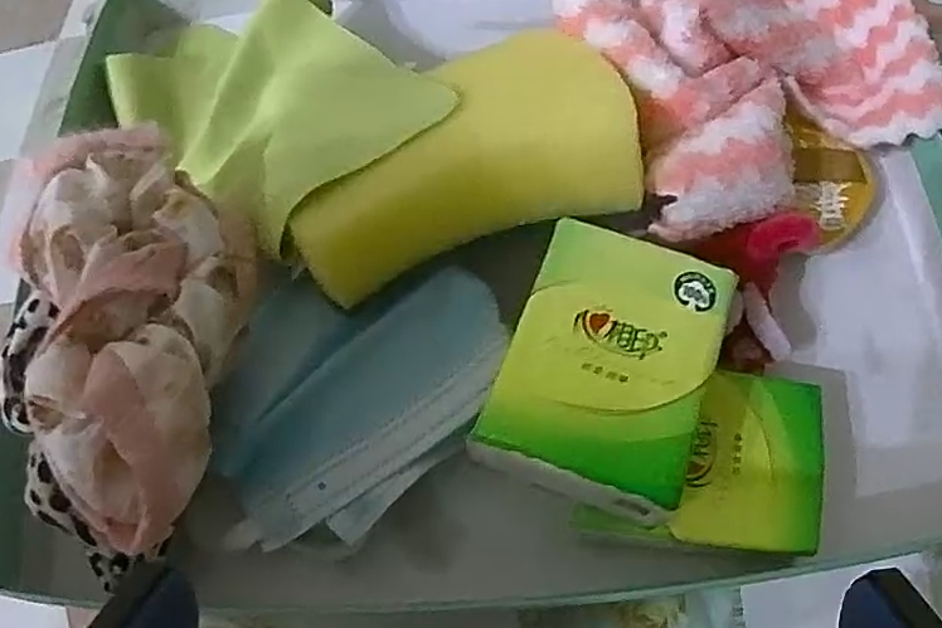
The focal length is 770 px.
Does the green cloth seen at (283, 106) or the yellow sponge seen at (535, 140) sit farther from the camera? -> green cloth
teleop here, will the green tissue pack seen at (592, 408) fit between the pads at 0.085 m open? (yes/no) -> Yes
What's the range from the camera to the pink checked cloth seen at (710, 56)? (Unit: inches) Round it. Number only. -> 8
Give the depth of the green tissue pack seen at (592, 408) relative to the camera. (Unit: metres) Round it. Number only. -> 0.17
